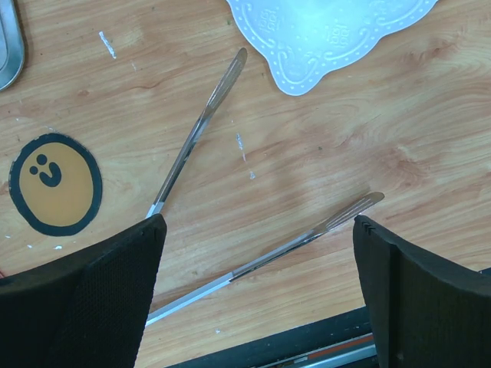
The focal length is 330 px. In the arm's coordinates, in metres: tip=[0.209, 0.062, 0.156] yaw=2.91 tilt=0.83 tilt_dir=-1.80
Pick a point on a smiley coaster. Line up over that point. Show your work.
Smiley coaster: at (55, 178)
Going straight down, the gripper lands at: (267, 198)
Error right in the picture ≈ -0.190 m
Error up in the picture ≈ 0.019 m
Picture right, in the arm's axes = (cos(yaw), sin(yaw)) = (cos(2.91), sin(2.91)) = (-0.973, 0.230)
Picture up, in the arm's axes = (-sin(yaw), cos(yaw)) = (-0.230, -0.973)
Move = error right · picture right + error up · picture up = -0.190 · (-0.973, 0.230) + 0.019 · (-0.230, -0.973) = (0.180, -0.062) m
Goal = tip + move = (0.209, 0.062) + (0.180, -0.062) = (0.389, 0.000) m
Distance to move = √(0.180² + (-0.062)²) = 0.190 m
Lined up before the move (within 0.02 m)? 0.190 ≥ 0.02, so no
